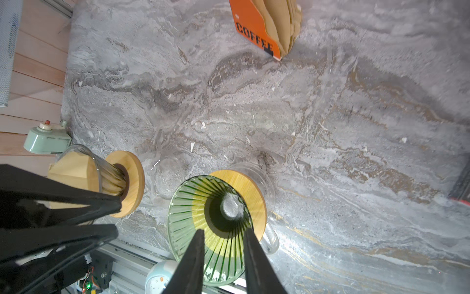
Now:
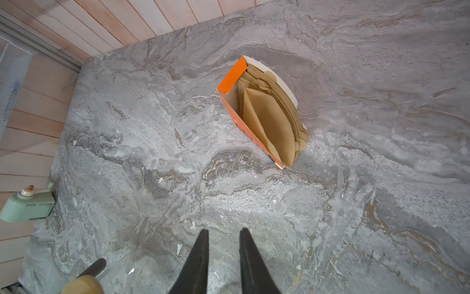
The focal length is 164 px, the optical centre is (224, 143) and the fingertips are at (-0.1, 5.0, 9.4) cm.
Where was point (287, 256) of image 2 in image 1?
[284, 128]
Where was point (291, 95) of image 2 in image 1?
out of view
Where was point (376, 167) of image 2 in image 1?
[360, 40]
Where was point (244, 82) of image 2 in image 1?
out of view
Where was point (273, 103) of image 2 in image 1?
out of view
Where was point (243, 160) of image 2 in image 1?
[245, 61]
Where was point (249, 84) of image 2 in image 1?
out of view
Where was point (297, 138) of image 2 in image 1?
[292, 20]
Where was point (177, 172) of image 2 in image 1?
[184, 86]
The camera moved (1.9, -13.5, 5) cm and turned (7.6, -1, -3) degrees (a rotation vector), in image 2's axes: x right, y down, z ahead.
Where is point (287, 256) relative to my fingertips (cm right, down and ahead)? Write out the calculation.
Match in image 1: (284, 128)
Lens distortion: small, but non-square pixels can throw off triangulation
Estimated depth ≈ 23.9 cm
Right of the camera ≈ 9.3 cm
Down from the camera ≈ 15.4 cm
From the fingertips = (right, down, depth) - fingertips = (9.3, 15.4, 23.9) - (-0.1, 5.0, 9.4) = (9.4, 10.4, 14.5) cm
Between the fingers? no
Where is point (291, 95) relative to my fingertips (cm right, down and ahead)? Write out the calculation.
Match in image 1: out of view, so can't triangulate
Estimated depth ≈ 20.4 cm
Right of the camera ≈ 8.4 cm
Down from the camera ≈ -5.6 cm
From the fingertips = (right, down, depth) - fingertips = (8.4, -5.6, 20.4) - (-0.1, 5.0, 9.4) = (8.5, -10.6, 11.0) cm
Between the fingers? no
